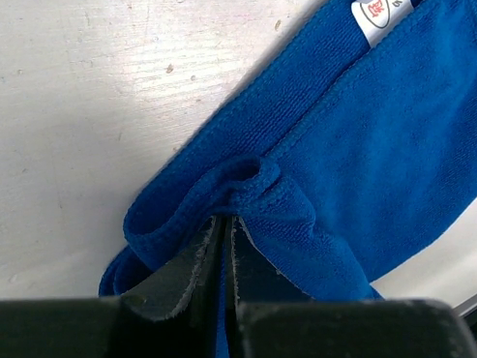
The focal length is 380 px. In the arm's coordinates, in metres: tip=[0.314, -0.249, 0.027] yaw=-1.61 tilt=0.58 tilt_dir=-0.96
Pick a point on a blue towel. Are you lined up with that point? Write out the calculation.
Blue towel: pixel (354, 149)
Going straight down, the gripper lands at: (207, 196)
Offset right in the image: about 0.069 m
Offset up in the image: about 0.013 m
Image right, in the arm's axes = (cos(yaw), sin(yaw)) = (cos(-1.61), sin(-1.61)) = (-0.039, -0.999)
Image up, in the arm's axes = (-sin(yaw), cos(yaw)) = (0.999, -0.039)
Move = offset right * image right + offset up * image up = 0.069 * (-0.039, -0.999) + 0.013 * (0.999, -0.039) = (0.010, -0.069) m
New position = tip + move = (0.314, -0.249) + (0.010, -0.069) = (0.324, -0.318) m
Distance to move = sqrt(0.010^2 + (-0.069)^2) = 0.070 m
Lined up (within 0.02 m)? 0.070 >= 0.02, so no
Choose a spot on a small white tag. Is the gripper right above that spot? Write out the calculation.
Small white tag: pixel (382, 8)
Going straight down, the gripper lands at: (207, 196)
Offset right in the image: about 0.074 m
Offset up in the image: about 0.074 m
Image right, in the arm's axes = (cos(yaw), sin(yaw)) = (cos(-1.61), sin(-1.61)) = (-0.039, -0.999)
Image up, in the arm's axes = (-sin(yaw), cos(yaw)) = (0.999, -0.039)
Move = offset right * image right + offset up * image up = 0.074 * (-0.039, -0.999) + 0.074 * (0.999, -0.039) = (0.071, -0.077) m
New position = tip + move = (0.314, -0.249) + (0.071, -0.077) = (0.385, -0.326) m
Distance to move = sqrt(0.071^2 + (-0.077)^2) = 0.105 m
Lined up (within 0.02 m)? 0.105 >= 0.02, so no
